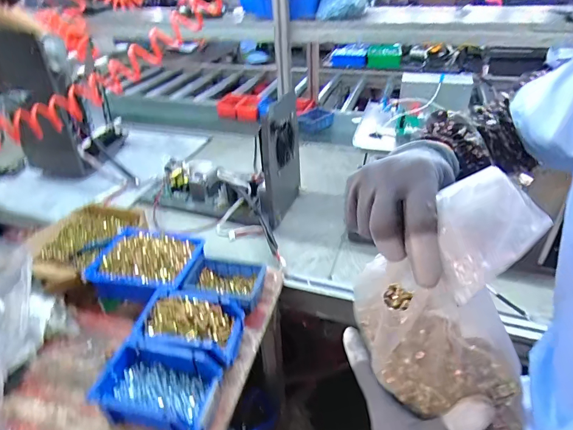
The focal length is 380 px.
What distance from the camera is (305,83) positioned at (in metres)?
2.004

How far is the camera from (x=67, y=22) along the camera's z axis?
5.071ft

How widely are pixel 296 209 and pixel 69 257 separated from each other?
56.5cm

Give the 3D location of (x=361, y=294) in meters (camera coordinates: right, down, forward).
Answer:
(0.151, 0.160, 0.769)

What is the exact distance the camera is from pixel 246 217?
998 mm

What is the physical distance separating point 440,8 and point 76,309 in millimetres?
1713

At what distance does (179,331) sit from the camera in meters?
0.607

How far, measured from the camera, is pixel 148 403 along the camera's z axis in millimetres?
557

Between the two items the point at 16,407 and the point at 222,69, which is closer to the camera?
the point at 16,407

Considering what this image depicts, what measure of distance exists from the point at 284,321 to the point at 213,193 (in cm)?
42.4

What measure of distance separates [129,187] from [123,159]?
0.491 m

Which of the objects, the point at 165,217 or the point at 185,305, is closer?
the point at 185,305

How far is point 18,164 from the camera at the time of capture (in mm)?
1260

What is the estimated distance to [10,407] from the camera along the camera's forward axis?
23.20 inches

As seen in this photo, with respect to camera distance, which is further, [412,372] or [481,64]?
[481,64]

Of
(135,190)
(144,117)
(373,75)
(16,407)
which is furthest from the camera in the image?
(373,75)

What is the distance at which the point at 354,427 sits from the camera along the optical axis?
4.002ft

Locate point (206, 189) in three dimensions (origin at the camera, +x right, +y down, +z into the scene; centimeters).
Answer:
(-22.6, -7.2, 106.2)

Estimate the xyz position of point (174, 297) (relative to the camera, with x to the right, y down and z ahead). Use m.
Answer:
(-0.195, 0.144, 0.663)

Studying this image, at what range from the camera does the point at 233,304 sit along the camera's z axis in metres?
0.663

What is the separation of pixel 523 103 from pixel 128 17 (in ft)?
5.626

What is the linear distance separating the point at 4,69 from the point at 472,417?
4.058 ft

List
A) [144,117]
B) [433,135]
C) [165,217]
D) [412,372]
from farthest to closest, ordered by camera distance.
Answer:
[144,117] → [165,217] → [433,135] → [412,372]
